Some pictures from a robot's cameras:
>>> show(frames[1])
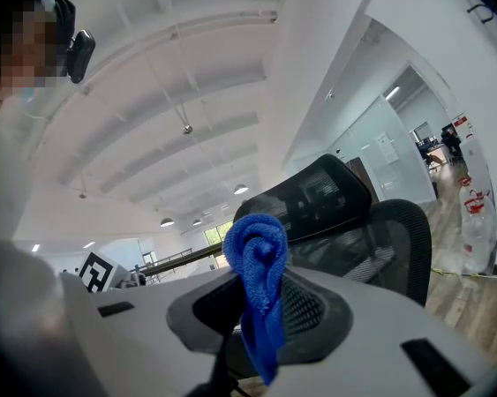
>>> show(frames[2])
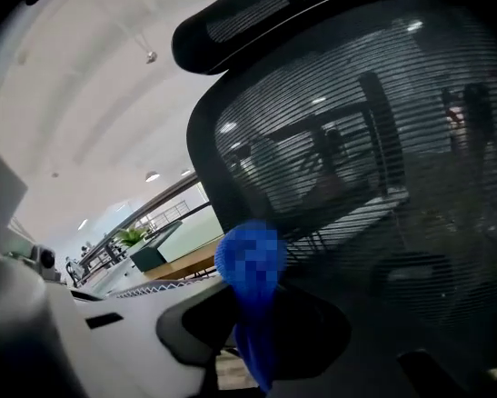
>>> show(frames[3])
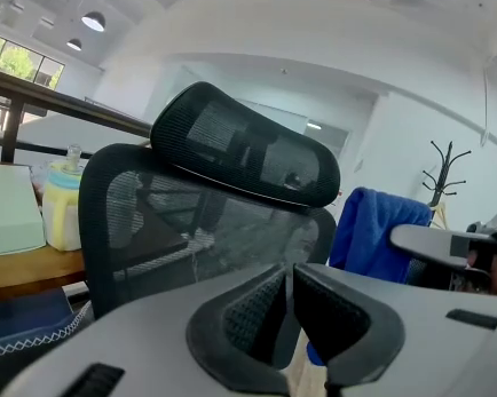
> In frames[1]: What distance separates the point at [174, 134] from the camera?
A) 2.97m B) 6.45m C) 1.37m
A) 2.97m
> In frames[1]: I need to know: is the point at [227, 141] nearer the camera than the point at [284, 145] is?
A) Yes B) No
B) No
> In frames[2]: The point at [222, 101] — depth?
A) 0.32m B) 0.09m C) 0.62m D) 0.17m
D) 0.17m
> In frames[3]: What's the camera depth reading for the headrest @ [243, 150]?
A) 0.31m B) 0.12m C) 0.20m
A) 0.31m
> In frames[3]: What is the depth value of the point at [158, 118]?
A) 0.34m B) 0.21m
B) 0.21m
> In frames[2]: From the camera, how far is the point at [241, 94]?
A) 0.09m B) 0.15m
B) 0.15m
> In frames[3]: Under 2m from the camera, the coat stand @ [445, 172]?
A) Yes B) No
A) Yes
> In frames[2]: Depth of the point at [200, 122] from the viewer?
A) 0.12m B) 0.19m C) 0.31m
B) 0.19m
